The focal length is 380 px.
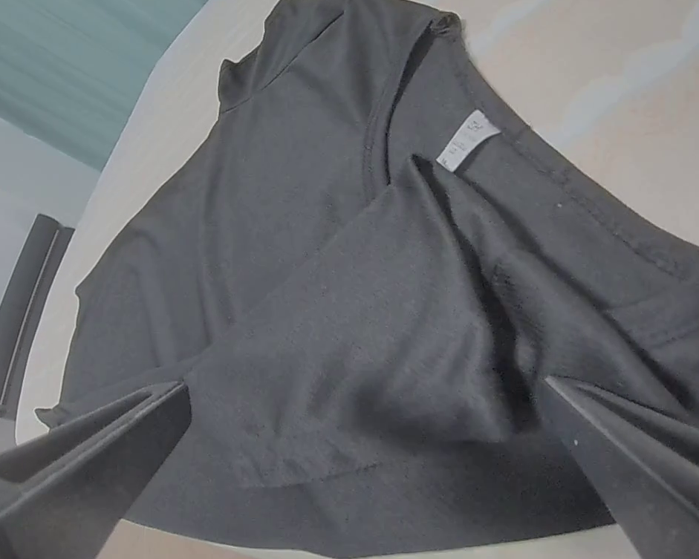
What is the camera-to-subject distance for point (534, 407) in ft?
0.336

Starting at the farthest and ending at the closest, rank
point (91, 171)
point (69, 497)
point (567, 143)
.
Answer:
point (91, 171), point (567, 143), point (69, 497)

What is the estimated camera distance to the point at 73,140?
6.924 feet

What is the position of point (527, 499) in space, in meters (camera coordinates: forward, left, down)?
(0.096, -0.048, 0.062)

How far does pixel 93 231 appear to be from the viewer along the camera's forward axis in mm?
695

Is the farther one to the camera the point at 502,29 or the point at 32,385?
the point at 32,385

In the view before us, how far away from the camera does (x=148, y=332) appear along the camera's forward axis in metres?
0.299

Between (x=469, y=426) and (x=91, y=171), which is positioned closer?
(x=469, y=426)

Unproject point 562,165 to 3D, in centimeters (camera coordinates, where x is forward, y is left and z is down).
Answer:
(11.7, -7.3, -3.6)

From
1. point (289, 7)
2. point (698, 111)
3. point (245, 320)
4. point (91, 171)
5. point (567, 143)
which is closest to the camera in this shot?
point (698, 111)

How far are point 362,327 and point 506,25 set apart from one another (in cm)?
15.7

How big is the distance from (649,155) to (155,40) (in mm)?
2163

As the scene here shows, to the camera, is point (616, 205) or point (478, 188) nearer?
point (616, 205)

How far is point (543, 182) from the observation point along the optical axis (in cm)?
12.1

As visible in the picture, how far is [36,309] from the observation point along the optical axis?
184.8cm

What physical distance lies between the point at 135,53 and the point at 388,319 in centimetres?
220.9

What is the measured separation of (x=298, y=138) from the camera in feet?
0.786

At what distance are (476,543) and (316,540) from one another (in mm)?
64

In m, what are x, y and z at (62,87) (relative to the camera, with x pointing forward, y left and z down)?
(1.741, 1.703, -1.033)

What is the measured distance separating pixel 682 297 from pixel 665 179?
0.037 meters

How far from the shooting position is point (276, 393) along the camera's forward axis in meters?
0.166

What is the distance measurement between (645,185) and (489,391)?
3.06 inches

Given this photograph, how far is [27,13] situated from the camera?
1291 millimetres
